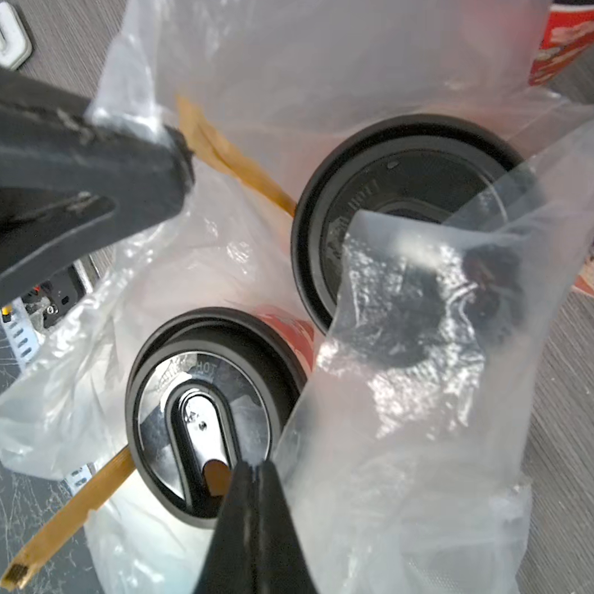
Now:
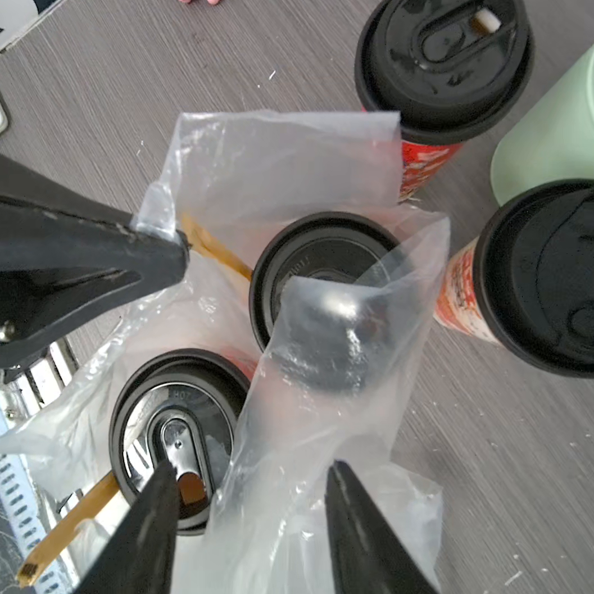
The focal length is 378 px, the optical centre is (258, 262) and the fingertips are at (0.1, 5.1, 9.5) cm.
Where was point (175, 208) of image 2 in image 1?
[153, 78]
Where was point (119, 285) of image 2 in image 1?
[88, 219]
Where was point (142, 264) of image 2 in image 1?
[110, 182]
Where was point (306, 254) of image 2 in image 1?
[375, 176]
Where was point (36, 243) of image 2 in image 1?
out of view
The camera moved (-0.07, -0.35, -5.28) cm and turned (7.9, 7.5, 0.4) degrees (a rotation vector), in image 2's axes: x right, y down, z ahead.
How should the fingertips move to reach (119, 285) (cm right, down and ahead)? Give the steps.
Same point in image 1: (88, 219)
Lens distortion: small
Without the rotation = (88, 219) rotated by (-7.9, -7.5, -0.4) degrees = (26, 272)
Disparity in x = 26 - 119 = -93 px
Pixels from centre = 26 - 258 = -232 px
Depth = (focal length × move right - pixels from centre × move ahead) / disparity = (378 × (-0.07) - (-232) × (-5.28)) / (-93) = (-26.46 - 1224.96) / (-93) = -1251.42 / (-93) = 13.5 cm
Right of the camera = (x - centre x) × depth / focal length = (119 - 258) × 13.5 / 378 = -5.0 cm
Down from the camera = (y - centre y) × depth / focal length = (285 - 262) × 13.5 / 378 = 0.8 cm
Offset = (right, down, depth) - fingertips = (-5.0, 0.8, 13.5) - (0.1, 5.1, 9.5) = (-5.1, -4.3, 4.0) cm
Between the fingers? no
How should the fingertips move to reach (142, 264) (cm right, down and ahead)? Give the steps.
Same point in image 1: (110, 182)
Lens distortion: small
Without the rotation = (110, 182) rotated by (-7.9, -7.5, -0.4) degrees = (53, 233)
Disparity in x = 53 - 142 = -89 px
Pixels from centre = 53 - 258 = -205 px
Depth = (focal length × move right - pixels from centre × move ahead) / disparity = (378 × (-0.07) - (-205) × (-5.28)) / (-89) = (-26.46 - 1082.4) / (-89) = -1108.86 / (-89) = 12.5 cm
Right of the camera = (x - centre x) × depth / focal length = (142 - 258) × 12.5 / 378 = -3.8 cm
Down from the camera = (y - centre y) × depth / focal length = (264 - 262) × 12.5 / 378 = 0.1 cm
Offset = (right, down, depth) - fingertips = (-3.8, 0.1, 12.5) - (0.1, 5.1, 9.5) = (-3.9, -5.0, 3.0) cm
Between the fingers? no
